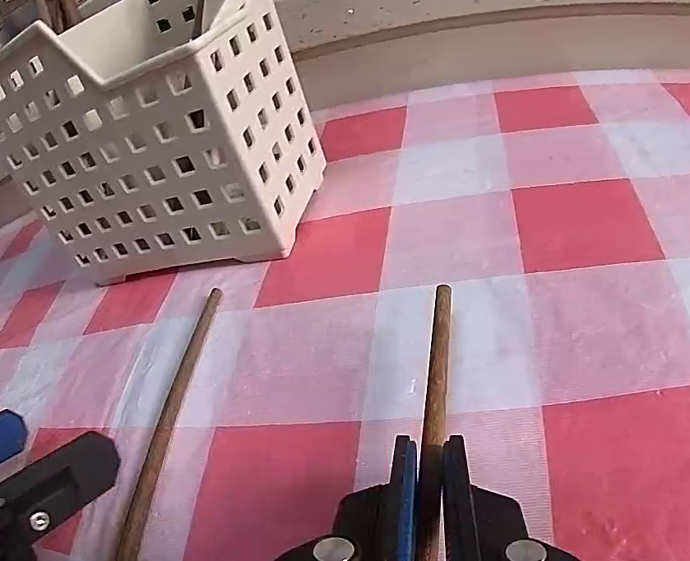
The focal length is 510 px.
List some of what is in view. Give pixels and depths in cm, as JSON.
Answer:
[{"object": "brown wooden chopstick", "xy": [435, 362], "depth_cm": 15.8}, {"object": "red-and-white checked cloth", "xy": [671, 312], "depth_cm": 14.6}]

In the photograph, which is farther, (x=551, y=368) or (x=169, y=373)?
(x=169, y=373)

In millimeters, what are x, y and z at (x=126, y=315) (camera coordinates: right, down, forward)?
(-116, 16, 250)

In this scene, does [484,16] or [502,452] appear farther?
[484,16]

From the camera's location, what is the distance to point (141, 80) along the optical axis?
0.178 m

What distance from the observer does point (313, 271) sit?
0.222 meters

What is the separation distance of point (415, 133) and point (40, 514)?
264 millimetres

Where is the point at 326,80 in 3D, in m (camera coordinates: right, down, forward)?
(-0.016, -0.140, 0.337)

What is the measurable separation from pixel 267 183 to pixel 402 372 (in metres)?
0.104

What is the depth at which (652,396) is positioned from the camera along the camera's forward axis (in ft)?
0.420

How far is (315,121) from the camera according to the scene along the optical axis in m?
0.347

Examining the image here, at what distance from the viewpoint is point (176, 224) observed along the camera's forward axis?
0.233m

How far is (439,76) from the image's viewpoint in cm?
32.5

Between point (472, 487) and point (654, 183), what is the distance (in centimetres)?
17.7

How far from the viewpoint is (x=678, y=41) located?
10.36 inches

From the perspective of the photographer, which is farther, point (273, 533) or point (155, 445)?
point (155, 445)

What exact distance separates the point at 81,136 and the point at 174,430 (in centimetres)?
13.6

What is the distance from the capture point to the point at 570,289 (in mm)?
169
